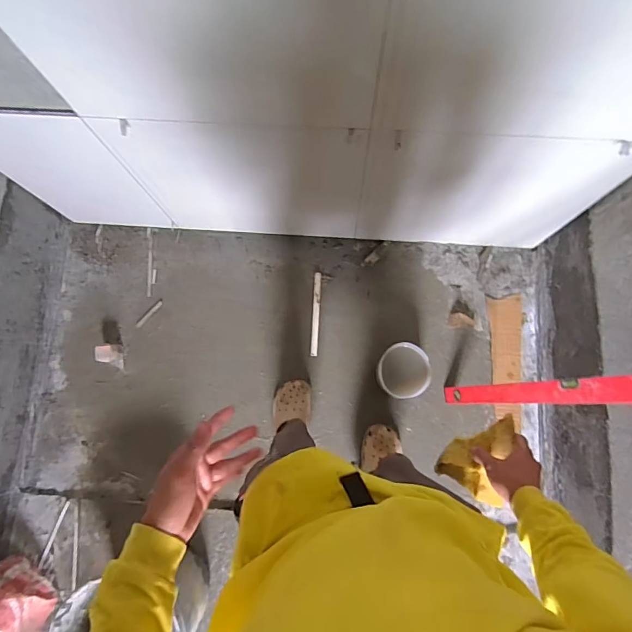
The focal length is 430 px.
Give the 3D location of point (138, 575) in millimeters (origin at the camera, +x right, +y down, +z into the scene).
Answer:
(-168, 245, 407)

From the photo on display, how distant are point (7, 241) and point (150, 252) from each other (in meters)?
0.408

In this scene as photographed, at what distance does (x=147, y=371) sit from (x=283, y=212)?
0.695m

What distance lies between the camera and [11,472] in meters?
1.300

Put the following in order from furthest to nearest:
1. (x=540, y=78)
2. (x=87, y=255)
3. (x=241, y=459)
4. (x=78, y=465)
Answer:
(x=87, y=255) > (x=78, y=465) > (x=540, y=78) > (x=241, y=459)

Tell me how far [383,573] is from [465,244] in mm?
1286

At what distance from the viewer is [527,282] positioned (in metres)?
1.387

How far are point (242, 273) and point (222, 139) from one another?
42.8cm

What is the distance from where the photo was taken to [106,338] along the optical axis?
1.435m

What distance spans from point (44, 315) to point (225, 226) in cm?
66.1

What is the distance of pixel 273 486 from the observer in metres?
0.507

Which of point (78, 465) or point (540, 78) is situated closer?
point (540, 78)

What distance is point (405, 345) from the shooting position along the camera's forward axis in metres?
1.227

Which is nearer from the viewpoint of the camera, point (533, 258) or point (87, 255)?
point (533, 258)

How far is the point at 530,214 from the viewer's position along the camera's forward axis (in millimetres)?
1171

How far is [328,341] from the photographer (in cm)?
140.9

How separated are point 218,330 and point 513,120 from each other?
1.040 meters

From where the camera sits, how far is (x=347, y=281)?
144.2 cm

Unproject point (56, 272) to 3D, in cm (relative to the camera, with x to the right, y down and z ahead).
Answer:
(-88.5, -14.8, 147.2)

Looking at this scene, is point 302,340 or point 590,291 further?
point 302,340

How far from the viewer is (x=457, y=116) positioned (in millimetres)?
849

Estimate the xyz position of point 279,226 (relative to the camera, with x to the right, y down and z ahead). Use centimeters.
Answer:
(-12.4, -30.3, 145.6)

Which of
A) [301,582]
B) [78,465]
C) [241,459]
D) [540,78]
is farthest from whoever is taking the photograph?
[78,465]
